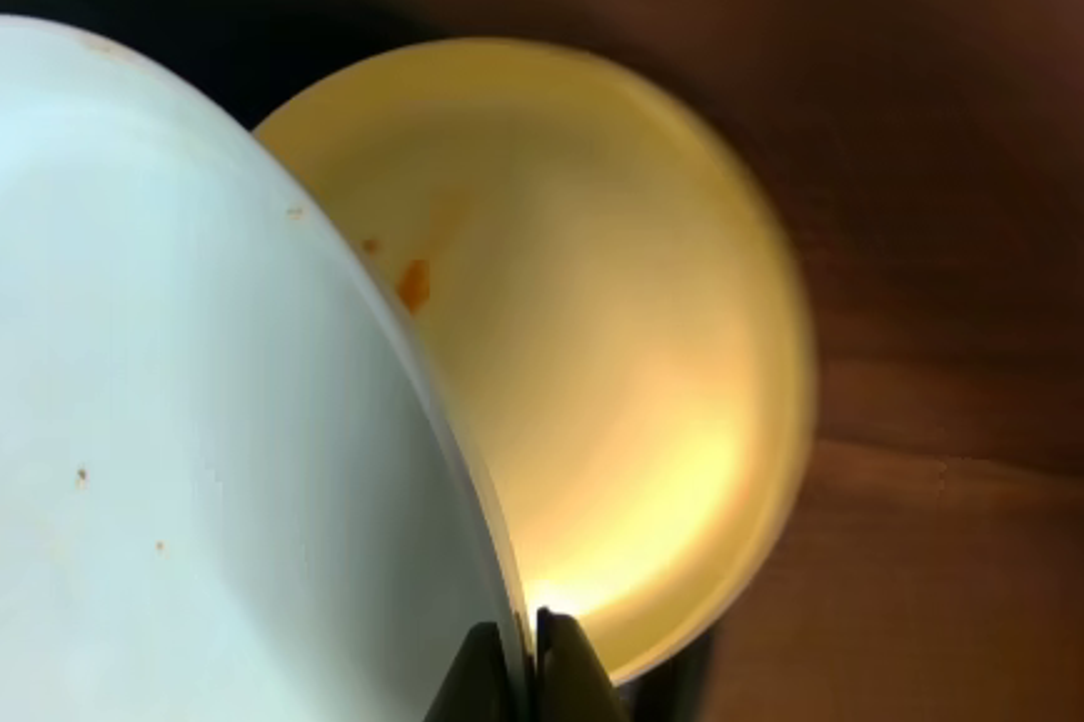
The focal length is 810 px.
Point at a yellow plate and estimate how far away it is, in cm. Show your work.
Pixel: (545, 203)
Endpoints: (438, 43), (749, 578)
Size in the image = √((749 - 438)² + (578 - 43)²) = 619 px
Physical size ≈ 18.6 cm
Depth = focal length × physical size / size in the image = 810 × 18.6 / 619 = 24.3 cm
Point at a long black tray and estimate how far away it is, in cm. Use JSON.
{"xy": [246, 23], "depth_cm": 26.4}
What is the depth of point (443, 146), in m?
0.246
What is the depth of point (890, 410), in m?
0.260
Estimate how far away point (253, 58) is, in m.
0.266
